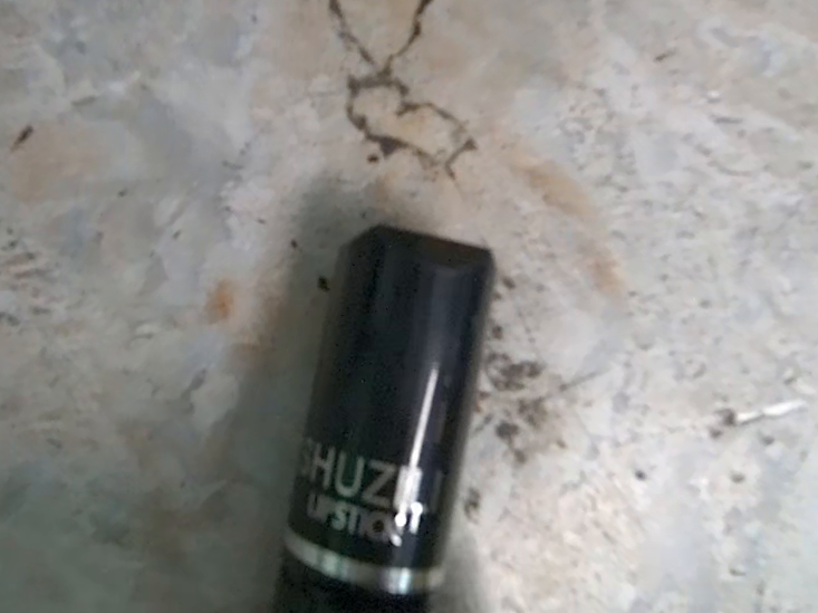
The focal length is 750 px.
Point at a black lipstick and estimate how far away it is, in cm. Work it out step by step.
Pixel: (373, 507)
Edges: (283, 562), (434, 588)
Apparent size = sqrt((434 - 283)**2 + (588 - 562)**2) = 153 px
Real size ~ 1.9 cm
Depth = focal length * real size / apparent size = 750 * 1.9 / 153 = 9.3 cm
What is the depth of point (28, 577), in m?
0.10
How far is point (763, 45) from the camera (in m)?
0.11
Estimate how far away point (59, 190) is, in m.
0.10
